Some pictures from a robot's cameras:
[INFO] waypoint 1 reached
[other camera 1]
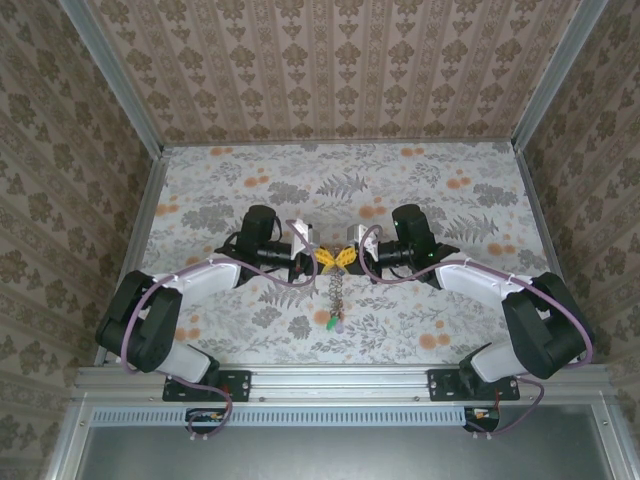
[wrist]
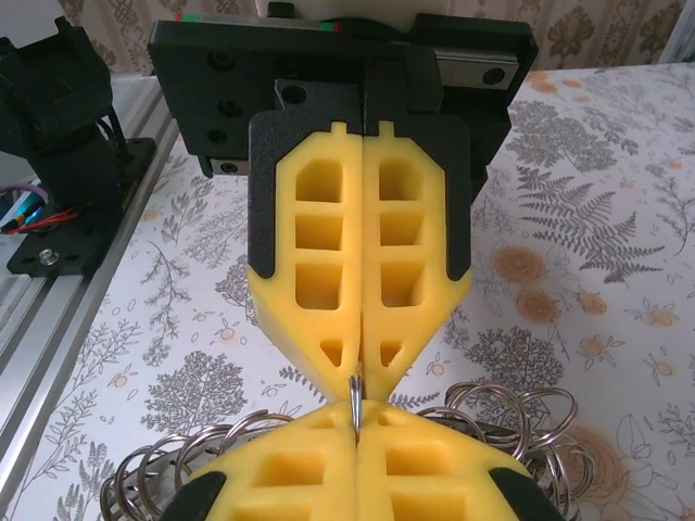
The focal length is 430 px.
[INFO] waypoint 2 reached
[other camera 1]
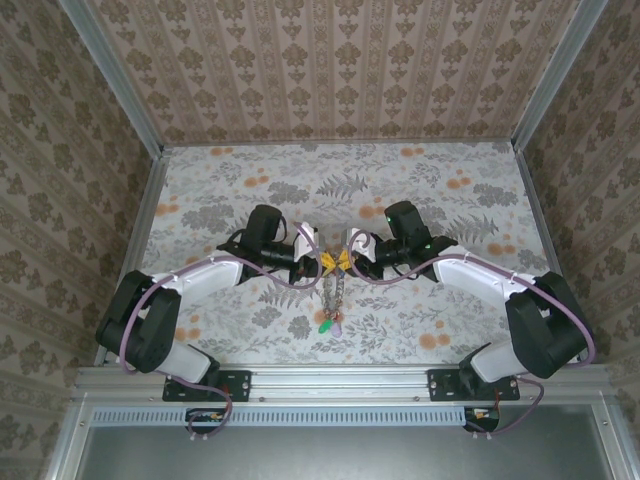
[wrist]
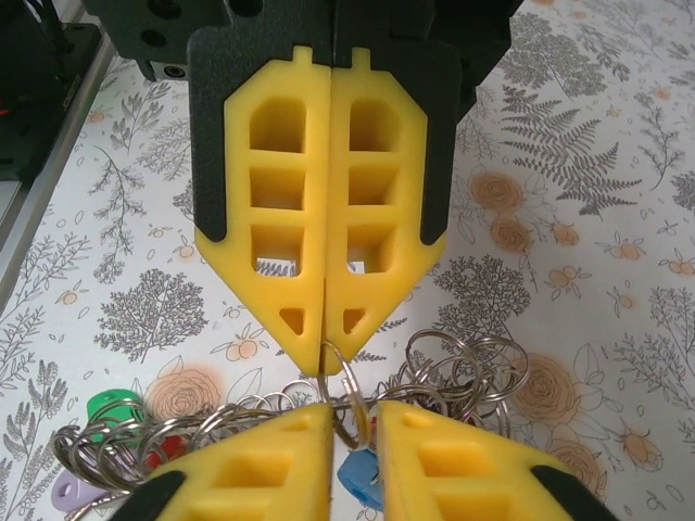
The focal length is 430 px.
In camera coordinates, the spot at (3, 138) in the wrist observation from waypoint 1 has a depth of 30.9 centimetres.
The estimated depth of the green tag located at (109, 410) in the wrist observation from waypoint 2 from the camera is 20.9 centimetres.
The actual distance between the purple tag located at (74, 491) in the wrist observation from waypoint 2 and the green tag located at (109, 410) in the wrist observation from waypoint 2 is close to 3.7 centimetres.
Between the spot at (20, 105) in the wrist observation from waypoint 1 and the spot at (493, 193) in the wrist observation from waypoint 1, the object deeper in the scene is the spot at (493, 193) in the wrist observation from waypoint 1.
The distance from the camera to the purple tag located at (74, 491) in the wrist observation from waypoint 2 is 19.7 centimetres.
